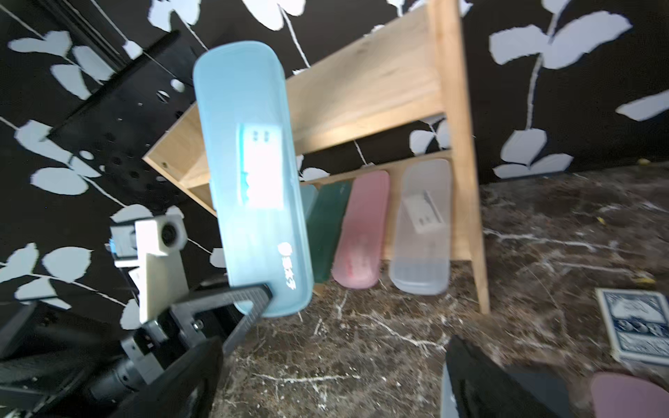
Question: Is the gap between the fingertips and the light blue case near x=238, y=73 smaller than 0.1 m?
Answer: No

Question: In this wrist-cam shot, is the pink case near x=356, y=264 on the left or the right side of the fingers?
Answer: Right

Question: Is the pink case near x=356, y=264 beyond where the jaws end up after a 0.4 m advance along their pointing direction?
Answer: No

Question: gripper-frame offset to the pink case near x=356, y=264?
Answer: 0.036 m to the right, 0.134 m down and 0.224 m forward

